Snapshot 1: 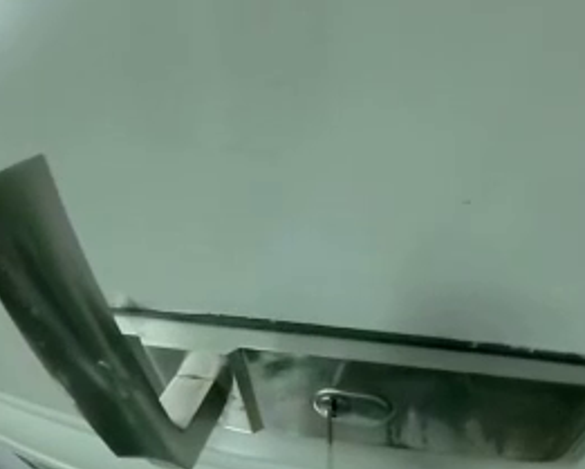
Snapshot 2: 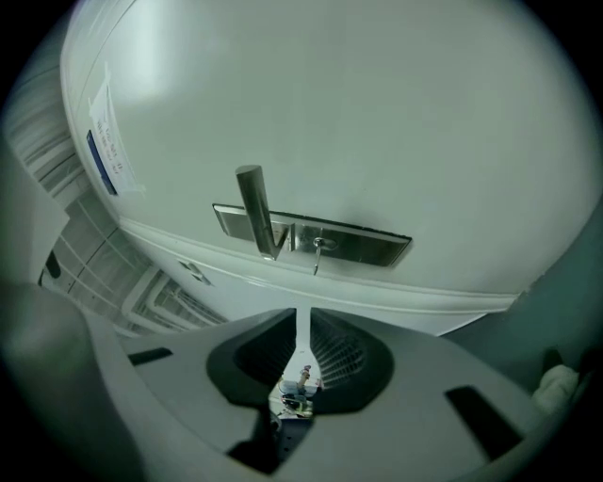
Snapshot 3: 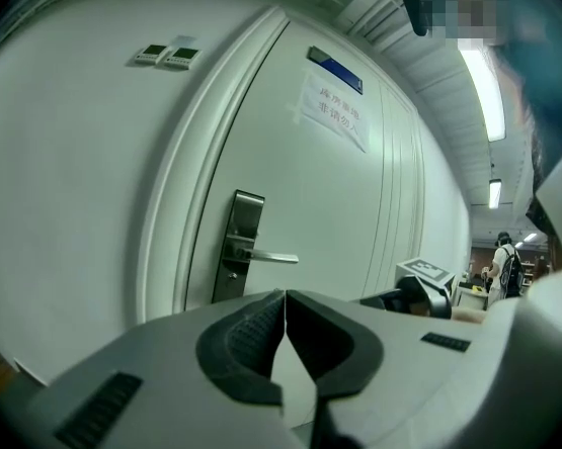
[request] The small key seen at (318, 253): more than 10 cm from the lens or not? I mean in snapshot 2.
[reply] yes
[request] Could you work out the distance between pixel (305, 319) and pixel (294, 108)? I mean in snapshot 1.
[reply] 7.3 cm
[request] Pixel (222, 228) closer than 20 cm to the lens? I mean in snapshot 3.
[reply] no
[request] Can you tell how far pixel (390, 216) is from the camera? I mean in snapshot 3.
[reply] 54.5 cm
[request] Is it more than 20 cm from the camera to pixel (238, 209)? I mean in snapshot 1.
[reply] no
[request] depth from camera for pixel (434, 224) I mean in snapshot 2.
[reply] 15.4 cm
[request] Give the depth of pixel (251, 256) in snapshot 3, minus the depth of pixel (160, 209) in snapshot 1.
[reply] 15.9 cm
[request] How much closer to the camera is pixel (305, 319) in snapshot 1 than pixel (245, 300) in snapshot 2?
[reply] 48.5 cm
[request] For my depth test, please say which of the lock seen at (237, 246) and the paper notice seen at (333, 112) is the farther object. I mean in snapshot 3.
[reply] the paper notice
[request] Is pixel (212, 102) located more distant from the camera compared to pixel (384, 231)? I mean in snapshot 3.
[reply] no
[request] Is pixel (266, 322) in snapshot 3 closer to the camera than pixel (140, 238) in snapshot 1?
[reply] yes
